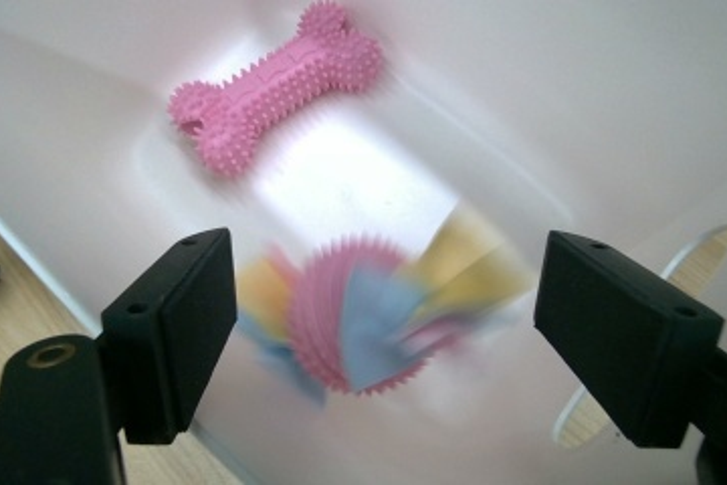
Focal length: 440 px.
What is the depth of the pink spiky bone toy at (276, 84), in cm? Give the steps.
Physical span ≈ 10.9 cm
Edges: (194, 142), (357, 30)
Apparent span = sqrt((357 - 194)^2 + (142 - 30)^2) = 198 px
Depth = focal length * physical span / apparent span = 440 * 10.9 / 198 = 24.2 cm
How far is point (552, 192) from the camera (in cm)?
23.0
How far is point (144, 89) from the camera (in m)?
0.247
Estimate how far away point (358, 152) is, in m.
0.252
